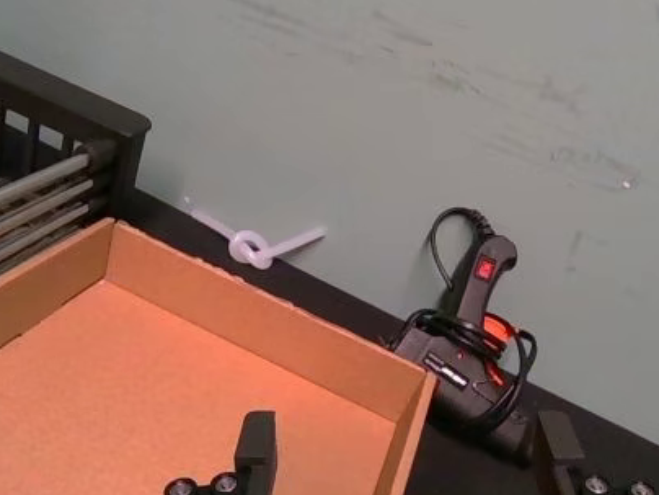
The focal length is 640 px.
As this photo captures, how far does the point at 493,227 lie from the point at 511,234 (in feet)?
0.038

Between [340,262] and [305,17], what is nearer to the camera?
[305,17]

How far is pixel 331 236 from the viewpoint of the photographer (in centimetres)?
43.9

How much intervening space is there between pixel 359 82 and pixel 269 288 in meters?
0.145

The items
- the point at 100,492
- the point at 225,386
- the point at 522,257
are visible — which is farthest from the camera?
the point at 522,257

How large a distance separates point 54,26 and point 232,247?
205mm

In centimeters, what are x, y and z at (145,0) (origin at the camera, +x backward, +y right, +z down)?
(-43.1, -12.1, -16.3)

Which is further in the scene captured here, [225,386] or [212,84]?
[212,84]

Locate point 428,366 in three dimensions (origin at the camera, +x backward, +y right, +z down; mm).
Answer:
(-348, 54, 65)

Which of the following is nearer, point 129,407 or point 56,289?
point 129,407

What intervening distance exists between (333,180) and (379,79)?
0.074 metres

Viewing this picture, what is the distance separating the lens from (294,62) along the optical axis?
404 millimetres

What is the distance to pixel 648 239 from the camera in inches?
14.03

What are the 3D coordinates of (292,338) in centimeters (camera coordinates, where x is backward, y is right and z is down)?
(-35.6, -2.0, 5.0)

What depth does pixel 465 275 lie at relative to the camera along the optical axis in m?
0.372

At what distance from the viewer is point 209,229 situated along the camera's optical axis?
469 mm

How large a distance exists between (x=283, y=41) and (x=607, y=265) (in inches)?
9.50

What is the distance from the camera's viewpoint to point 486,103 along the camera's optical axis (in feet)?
1.198

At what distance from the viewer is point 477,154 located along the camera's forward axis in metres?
0.378

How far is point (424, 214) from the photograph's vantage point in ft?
1.331

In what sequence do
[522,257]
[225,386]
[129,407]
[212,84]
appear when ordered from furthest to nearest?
[212,84] > [522,257] > [225,386] > [129,407]

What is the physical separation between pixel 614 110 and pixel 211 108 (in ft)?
0.843

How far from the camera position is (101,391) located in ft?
1.029
